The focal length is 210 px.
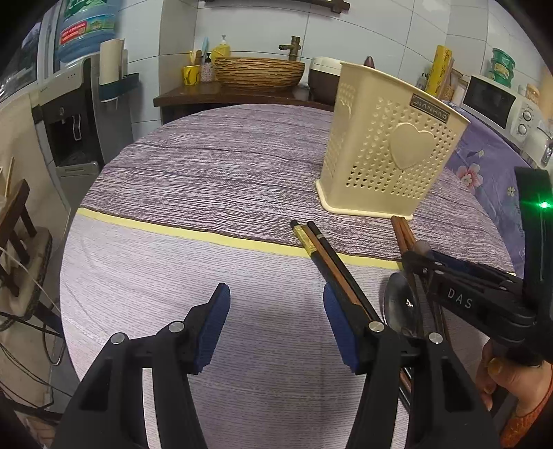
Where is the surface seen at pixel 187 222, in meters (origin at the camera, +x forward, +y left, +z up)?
(0.190, 0.086, 0.009)

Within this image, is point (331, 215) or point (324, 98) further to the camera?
point (324, 98)

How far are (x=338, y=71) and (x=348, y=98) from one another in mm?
592

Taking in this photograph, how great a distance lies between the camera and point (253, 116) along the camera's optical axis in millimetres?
422

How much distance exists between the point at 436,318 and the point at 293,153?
11.43 inches

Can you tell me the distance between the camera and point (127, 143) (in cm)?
71.9

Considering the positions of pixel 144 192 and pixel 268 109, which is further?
pixel 268 109

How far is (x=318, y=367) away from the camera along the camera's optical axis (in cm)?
11.9

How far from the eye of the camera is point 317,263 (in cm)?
17.4

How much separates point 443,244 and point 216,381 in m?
0.29

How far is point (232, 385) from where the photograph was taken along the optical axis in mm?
105

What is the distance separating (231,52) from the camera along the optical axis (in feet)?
2.63

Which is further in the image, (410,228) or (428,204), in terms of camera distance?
(428,204)

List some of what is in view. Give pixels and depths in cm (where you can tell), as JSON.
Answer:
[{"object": "woven basin", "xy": [259, 72], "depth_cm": 59.6}, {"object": "purple striped cloth", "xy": [207, 172], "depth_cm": 25.0}, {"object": "microwave", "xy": [498, 103]}, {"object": "water dispenser", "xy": [69, 114]}]

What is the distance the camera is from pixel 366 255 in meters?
0.19

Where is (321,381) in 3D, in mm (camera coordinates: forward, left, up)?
(112, -30, -98)

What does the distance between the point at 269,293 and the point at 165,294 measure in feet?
0.26

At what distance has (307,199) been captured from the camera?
0.776 feet
